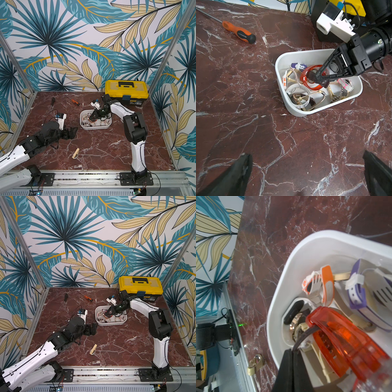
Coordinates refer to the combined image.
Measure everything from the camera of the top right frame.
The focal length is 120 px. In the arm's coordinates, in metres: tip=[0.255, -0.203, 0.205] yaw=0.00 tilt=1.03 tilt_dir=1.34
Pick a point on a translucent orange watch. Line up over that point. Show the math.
Translucent orange watch: at (304, 76)
Spot straight below the gripper: (275, 160)
Offset right in the picture ~ 0.043 m
Offset up in the picture ~ 0.181 m
Picture right, in the arm's axes = (cos(yaw), sin(yaw)) = (cos(0.00), sin(0.00)) = (1.000, 0.000)
Picture up, in the arm's axes = (-sin(yaw), cos(yaw)) = (0.000, 1.000)
Move = offset right * picture right + offset up * picture up = 0.043 * (1.000, 0.000) + 0.181 * (0.000, 1.000) = (0.043, 0.181) m
Target = tip + move = (0.255, -0.203) + (0.043, 0.181) = (0.298, -0.022) m
Distance to move = sqrt(0.043**2 + 0.181**2) = 0.186 m
Lined up before moving (within 0.02 m)? 0.186 >= 0.02, so no
